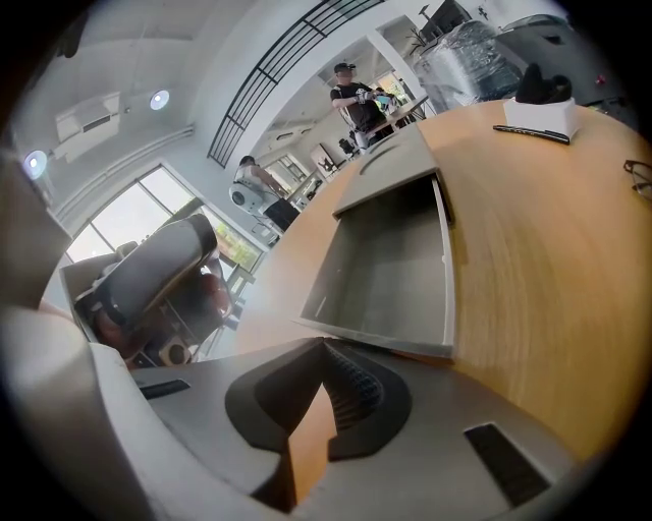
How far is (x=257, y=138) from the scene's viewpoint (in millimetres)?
3661

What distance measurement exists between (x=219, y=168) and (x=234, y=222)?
2.260 meters

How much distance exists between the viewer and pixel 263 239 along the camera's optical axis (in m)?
5.089

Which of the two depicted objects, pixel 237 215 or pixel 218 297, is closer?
pixel 218 297

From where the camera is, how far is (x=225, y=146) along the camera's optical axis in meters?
3.894

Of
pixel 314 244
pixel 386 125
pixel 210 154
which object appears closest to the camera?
pixel 314 244

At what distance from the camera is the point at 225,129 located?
3.477 metres

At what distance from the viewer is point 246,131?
3.505 meters

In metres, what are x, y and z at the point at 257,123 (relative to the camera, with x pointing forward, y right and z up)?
(3.312, -1.959, 3.839)

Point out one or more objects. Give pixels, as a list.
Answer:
- drawer (393, 269)

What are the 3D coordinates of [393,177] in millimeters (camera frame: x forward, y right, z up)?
(143, 71, 85)

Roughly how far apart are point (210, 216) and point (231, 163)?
79.49 inches

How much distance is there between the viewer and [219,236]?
14.005 feet

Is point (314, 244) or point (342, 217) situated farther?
point (314, 244)

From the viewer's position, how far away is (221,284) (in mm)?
131

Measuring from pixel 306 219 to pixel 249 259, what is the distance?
4952 mm

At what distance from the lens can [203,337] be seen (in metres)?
0.121

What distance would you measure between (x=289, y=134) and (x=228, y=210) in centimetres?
411.7
